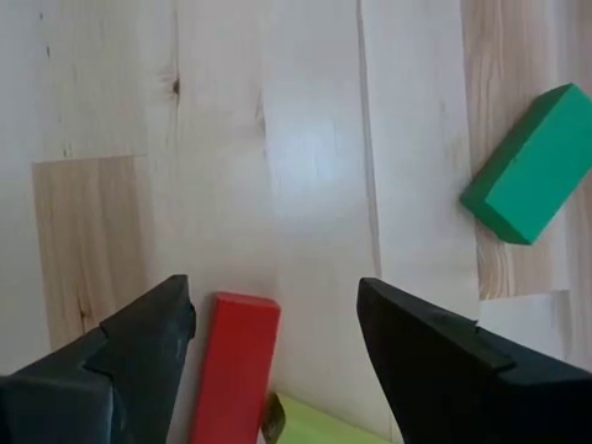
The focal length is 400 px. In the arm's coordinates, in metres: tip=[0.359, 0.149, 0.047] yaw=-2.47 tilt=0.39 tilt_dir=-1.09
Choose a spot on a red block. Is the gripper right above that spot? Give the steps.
Red block: at (241, 343)
Where the gripper would land: (258, 273)
Offset right in the picture ≈ -0.007 m
Offset up in the picture ≈ -0.024 m
Picture right, in the arm's axes = (cos(yaw), sin(yaw)) = (cos(-2.47), sin(-2.47)) = (-0.783, -0.622)
Picture up, in the arm's axes = (-sin(yaw), cos(yaw)) = (0.622, -0.783)
Move = offset right × picture right + offset up × picture up = -0.007 × (-0.783, -0.622) + (-0.024) × (0.622, -0.783) = (-0.009, 0.023) m
Goal = tip + move = (0.359, 0.149) + (-0.009, 0.023) = (0.350, 0.172) m
Distance to move = √((-0.009)² + 0.023²) = 0.025 m
Lined up (within 0.02 m)? 0.025 ≥ 0.02, so no
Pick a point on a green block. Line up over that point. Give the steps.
Green block: at (553, 146)
Where the gripper would land: (258, 273)
Offset right in the picture ≈ 0.116 m
Offset up in the picture ≈ 0.051 m
Picture right, in the arm's axes = (cos(yaw), sin(yaw)) = (cos(-2.47), sin(-2.47)) = (-0.783, -0.622)
Picture up, in the arm's axes = (-sin(yaw), cos(yaw)) = (0.622, -0.783)
Move = offset right × picture right + offset up × picture up = 0.116 × (-0.783, -0.622) + 0.051 × (0.622, -0.783) = (-0.059, -0.112) m
Goal = tip + move = (0.359, 0.149) + (-0.059, -0.112) = (0.300, 0.037) m
Distance to move = √((-0.059)² + (-0.112)²) = 0.127 m
Lined up before moving (within 0.02 m)? 0.127 ≥ 0.02, so no
